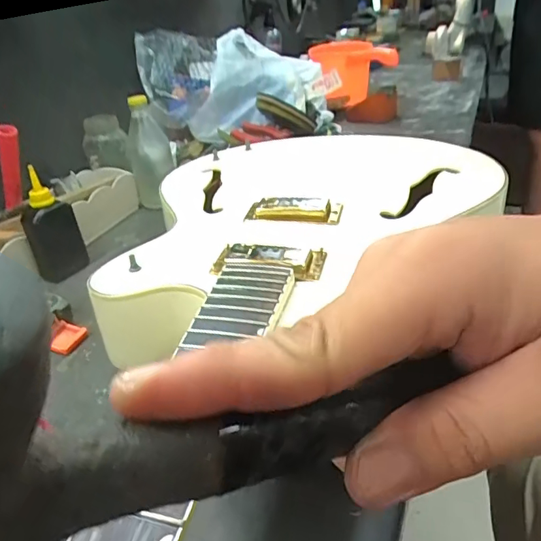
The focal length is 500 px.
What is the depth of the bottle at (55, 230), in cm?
62.5
